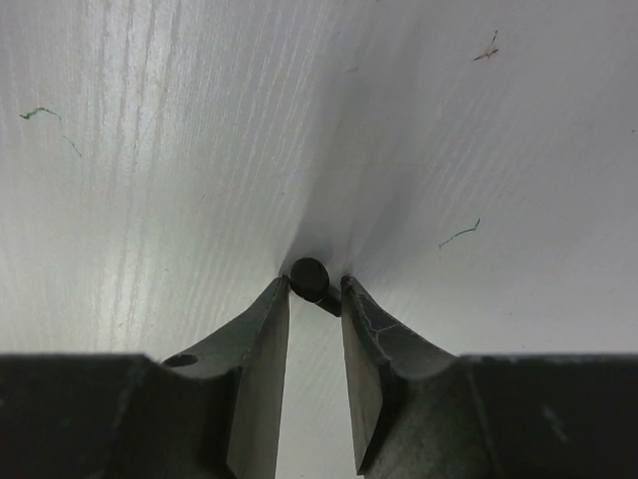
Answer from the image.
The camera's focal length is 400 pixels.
Say whether the spot at pixel column 32, row 130 sits closer to the lens than the spot at pixel column 170, row 353 does.
=> yes
Is the spot at pixel column 33, row 104 out past 6 centimetres from the camera?
=> yes
Depth of the spot at pixel column 580, row 244 from the viewer, in cm? Digits only.
=> 14.1
Which is farther away in this picture, the spot at pixel column 566, row 101 or the spot at pixel column 252, row 465?
=> spot at pixel column 566, row 101
